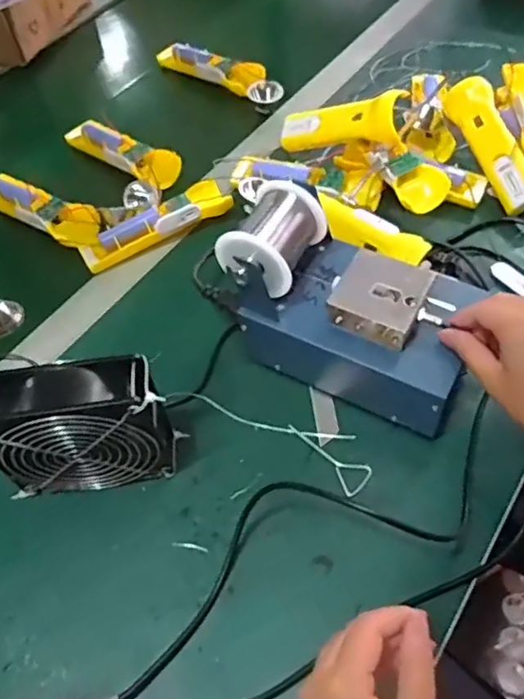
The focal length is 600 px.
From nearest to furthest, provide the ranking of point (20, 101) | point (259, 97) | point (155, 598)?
point (155, 598), point (259, 97), point (20, 101)

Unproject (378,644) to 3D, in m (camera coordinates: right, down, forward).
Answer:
(0.064, 0.160, 0.330)

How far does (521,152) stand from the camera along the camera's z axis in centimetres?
60.0

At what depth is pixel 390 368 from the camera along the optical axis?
45.4 centimetres

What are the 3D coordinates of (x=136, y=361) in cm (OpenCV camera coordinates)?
(-8.7, 0.7, 42.0)

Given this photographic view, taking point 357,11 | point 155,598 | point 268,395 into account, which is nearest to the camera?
point 155,598

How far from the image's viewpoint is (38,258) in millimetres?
914

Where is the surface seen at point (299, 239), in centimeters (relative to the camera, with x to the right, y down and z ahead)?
(3.0, -8.8, 47.4)

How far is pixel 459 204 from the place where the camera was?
24.22 inches

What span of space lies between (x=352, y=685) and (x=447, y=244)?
41.4 cm

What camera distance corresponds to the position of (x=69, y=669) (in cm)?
41.6

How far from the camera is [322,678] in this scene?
321 millimetres

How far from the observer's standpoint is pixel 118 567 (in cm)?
46.1

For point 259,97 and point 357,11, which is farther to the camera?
point 357,11

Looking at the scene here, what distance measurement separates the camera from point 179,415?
51.1 centimetres

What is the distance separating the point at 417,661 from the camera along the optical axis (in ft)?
1.078

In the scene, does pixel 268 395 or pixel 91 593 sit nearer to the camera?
pixel 91 593

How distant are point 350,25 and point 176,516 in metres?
1.202

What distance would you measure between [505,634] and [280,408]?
687 mm

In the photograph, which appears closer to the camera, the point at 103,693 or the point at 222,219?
the point at 103,693

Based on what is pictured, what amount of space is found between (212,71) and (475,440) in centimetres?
58.1

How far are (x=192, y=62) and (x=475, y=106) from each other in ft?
1.243

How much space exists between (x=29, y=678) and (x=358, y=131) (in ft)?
1.824
